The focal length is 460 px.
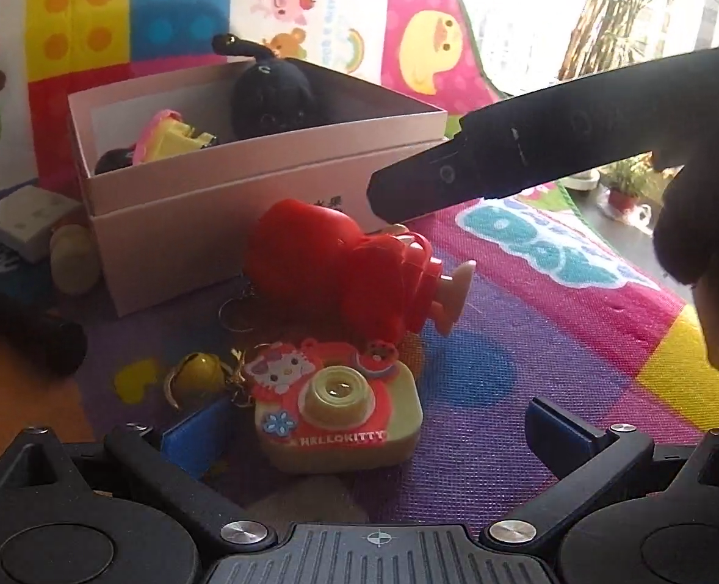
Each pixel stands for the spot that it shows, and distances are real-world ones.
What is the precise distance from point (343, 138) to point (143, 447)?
6.63 inches

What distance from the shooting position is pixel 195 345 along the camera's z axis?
0.591ft

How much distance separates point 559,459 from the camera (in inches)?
4.23

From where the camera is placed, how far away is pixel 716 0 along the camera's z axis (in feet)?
3.34

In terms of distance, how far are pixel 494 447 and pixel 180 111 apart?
31.0 centimetres

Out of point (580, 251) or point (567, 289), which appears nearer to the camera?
point (567, 289)

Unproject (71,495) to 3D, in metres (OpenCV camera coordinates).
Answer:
(-0.051, 0.036, 0.063)

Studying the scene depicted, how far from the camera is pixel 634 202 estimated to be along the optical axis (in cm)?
147.8

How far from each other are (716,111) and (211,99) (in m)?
0.34

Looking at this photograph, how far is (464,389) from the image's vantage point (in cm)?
17.2

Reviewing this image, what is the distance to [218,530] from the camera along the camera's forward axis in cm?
6.3

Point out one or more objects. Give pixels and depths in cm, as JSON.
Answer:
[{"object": "small yellow bell", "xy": [193, 376], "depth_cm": 15.1}, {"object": "small white box", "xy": [25, 218], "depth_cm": 21.2}]

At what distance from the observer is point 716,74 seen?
6.9 centimetres

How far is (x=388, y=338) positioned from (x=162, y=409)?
3.44 inches

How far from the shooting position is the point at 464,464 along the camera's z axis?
14.3 cm

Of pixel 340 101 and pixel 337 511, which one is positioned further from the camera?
pixel 340 101

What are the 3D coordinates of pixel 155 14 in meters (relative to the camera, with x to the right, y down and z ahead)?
(-0.190, -0.254, 0.334)

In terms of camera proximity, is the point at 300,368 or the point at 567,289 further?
the point at 567,289
